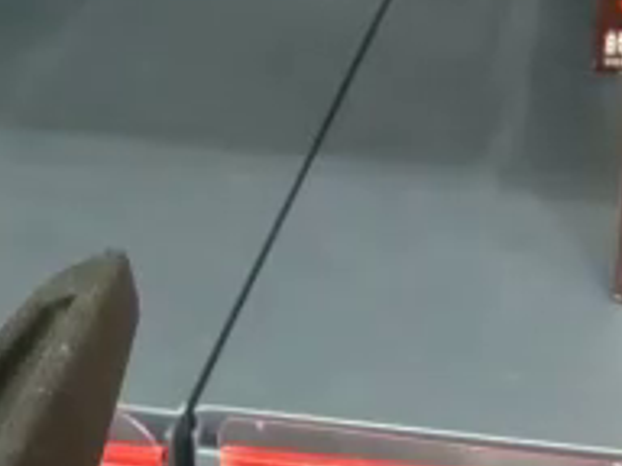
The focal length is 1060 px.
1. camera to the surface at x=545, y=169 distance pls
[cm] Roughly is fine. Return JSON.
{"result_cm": 34}
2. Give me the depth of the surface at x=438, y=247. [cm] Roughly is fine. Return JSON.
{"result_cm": 31}
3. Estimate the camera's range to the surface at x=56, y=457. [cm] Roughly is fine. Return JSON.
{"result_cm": 10}
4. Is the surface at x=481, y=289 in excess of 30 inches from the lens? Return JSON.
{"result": false}
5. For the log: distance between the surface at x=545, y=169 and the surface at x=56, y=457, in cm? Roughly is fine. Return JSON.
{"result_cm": 26}
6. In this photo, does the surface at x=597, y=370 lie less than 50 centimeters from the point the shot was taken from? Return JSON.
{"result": true}
